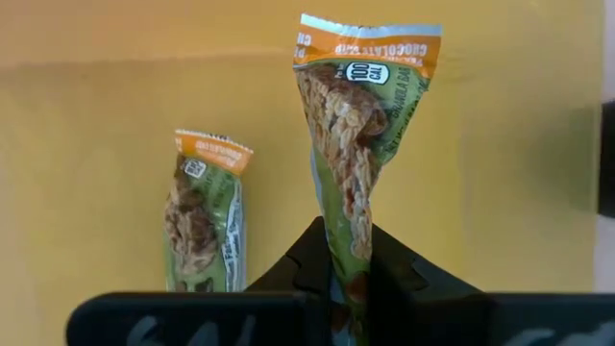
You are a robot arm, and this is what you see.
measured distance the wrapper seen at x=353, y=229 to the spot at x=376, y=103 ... 31 millimetres
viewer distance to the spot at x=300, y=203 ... 167 millimetres
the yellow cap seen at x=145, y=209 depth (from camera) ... Not in frame
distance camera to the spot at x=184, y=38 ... 145 millimetres
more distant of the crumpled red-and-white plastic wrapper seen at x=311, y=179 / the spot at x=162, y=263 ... Not in this picture
